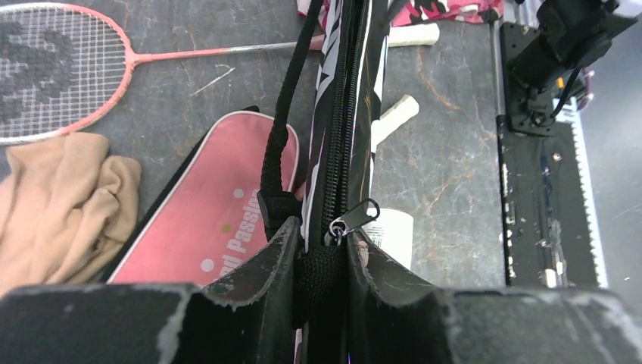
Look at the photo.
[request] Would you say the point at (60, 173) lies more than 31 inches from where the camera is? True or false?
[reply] false
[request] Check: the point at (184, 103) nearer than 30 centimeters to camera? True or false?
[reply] false
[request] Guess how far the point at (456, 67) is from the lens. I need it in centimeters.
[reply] 48.5 centimeters
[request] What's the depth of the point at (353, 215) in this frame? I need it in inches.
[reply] 4.8 inches
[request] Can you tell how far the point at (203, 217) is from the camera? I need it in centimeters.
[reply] 32.4 centimeters
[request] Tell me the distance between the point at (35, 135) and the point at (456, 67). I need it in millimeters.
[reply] 542 millimeters
